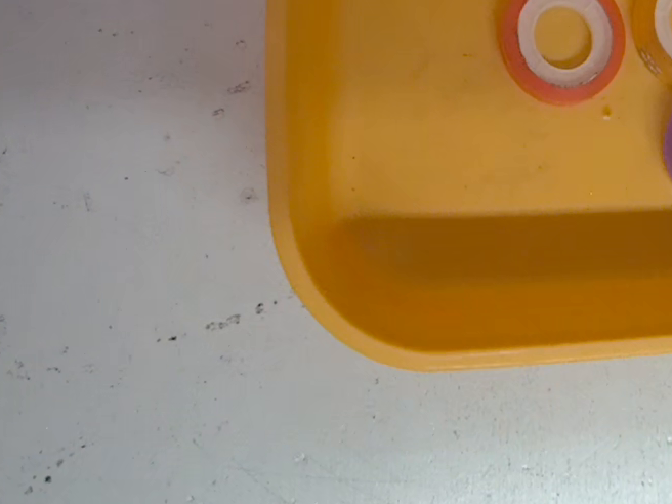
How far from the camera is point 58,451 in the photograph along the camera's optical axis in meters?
0.290

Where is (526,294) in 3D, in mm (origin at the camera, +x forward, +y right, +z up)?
(266, 74, -16)

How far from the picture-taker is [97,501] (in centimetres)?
29.0

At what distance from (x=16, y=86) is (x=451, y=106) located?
152 mm

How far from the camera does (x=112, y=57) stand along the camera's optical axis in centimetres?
28.4

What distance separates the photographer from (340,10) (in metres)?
0.274

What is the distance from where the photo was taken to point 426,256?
0.276 m

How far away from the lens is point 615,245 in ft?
0.882

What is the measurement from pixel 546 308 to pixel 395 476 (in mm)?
85

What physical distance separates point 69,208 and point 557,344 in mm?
180

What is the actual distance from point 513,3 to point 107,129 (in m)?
0.156

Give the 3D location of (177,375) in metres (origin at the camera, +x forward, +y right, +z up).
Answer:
(0.286, -0.051, -0.040)

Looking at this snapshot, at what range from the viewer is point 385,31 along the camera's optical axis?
0.274m

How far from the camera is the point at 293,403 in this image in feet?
0.928

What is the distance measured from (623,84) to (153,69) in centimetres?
18.2

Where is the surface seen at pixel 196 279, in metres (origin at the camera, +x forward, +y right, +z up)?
(0.284, -0.046, -0.008)

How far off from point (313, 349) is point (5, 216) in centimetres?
11.3

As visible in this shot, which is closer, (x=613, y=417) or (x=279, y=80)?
(x=279, y=80)

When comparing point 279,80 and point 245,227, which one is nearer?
point 279,80

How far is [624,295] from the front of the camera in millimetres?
254
